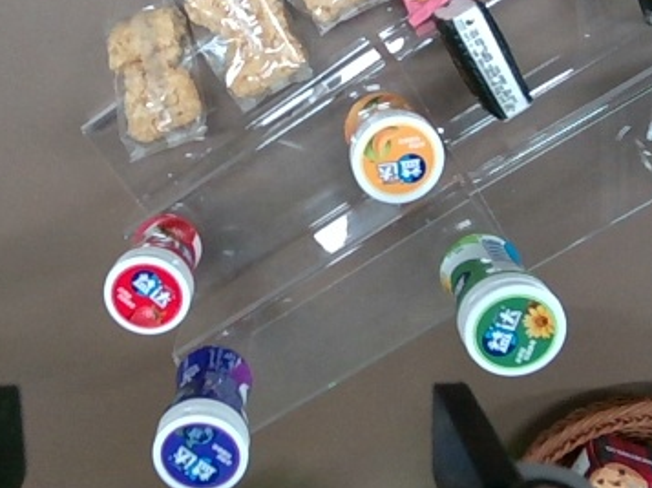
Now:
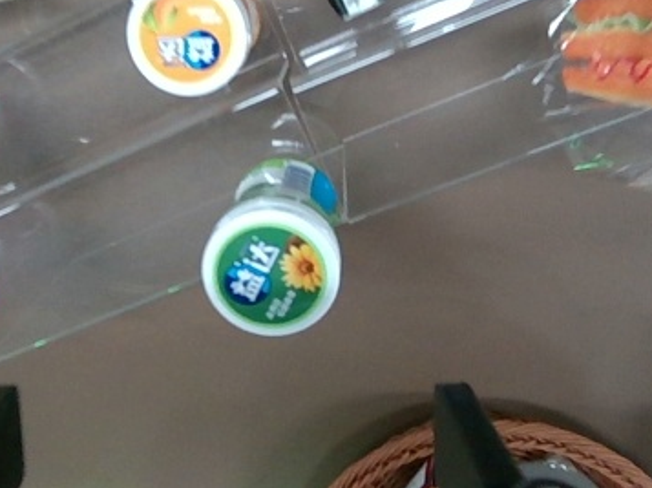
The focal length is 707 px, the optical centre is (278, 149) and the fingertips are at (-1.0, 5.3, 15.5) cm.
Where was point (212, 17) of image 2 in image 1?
[418, 142]
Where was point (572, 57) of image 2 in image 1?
out of view
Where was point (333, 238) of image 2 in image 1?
[555, 296]
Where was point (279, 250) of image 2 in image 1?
[521, 313]
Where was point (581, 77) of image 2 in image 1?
out of view
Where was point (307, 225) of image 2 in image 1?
[539, 291]
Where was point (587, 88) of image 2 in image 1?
out of view
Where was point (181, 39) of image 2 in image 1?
[395, 162]
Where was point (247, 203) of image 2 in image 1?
[487, 281]
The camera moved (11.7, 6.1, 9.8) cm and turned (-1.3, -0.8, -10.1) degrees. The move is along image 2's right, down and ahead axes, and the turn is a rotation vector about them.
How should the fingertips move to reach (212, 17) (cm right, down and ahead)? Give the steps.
Match in image 1: (418, 142)
Lens distortion: small
Without the rotation = (418, 142) rotated by (1.3, 0.8, 10.1) degrees = (429, 152)
Parallax in x = 429 - 212 = 217 px
Pixels from centre = 429 - 278 = 151 px
Depth = (focal length × move right - pixels from centre × move ahead) / parallax = (707 × 11.7 - 151 × 9.8) / 217 = (8271.9 - 1479.8) / 217 = 6792.1 / 217 = 31.3 cm
Right of the camera = (x - centre x) × depth / focal length = (212 - 278) × 31.3 / 707 = -2.9 cm
Down from the camera = (y - centre y) × depth / focal length = (17 - 149) × 31.3 / 707 = -5.8 cm
Offset = (right, down, depth) - fingertips = (-2.9, -5.8, 31.3) - (-1.0, 5.3, 15.5) = (-1.9, -11.1, 15.8) cm
If I closed now, would that point be between the fingertips? no
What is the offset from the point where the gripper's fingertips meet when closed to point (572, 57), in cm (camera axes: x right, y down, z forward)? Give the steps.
Match in image 1: out of view, so can't triangulate
Depth by eye ≈ 31.7 cm
Right of the camera = (x - centre x) × depth / focal length = (572 - 278) × 31.7 / 707 = 13.2 cm
Down from the camera = (y - centre y) × depth / focal length = (57 - 149) × 31.7 / 707 = -4.1 cm
Offset = (right, down, depth) - fingertips = (13.2, -4.1, 31.7) - (-1.0, 5.3, 15.5) = (14.2, -9.4, 16.2) cm
If I closed now, would that point be between the fingertips? no
